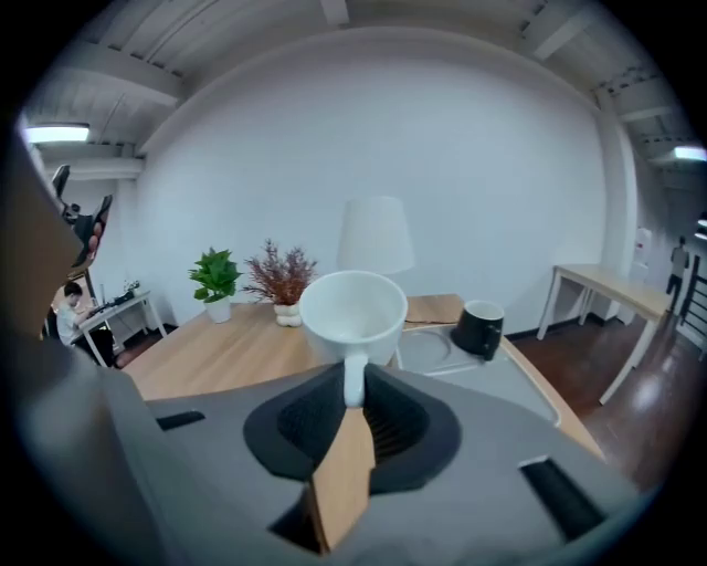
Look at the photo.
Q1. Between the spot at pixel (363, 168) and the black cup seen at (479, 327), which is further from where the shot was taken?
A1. spot at pixel (363, 168)

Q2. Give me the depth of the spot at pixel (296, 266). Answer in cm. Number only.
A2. 49.4

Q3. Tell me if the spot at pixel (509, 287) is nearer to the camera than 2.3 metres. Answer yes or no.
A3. yes

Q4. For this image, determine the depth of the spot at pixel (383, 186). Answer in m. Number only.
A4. 0.926

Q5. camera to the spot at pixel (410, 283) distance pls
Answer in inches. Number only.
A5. 42.9

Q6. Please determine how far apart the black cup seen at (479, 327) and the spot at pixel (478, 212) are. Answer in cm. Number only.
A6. 102.8

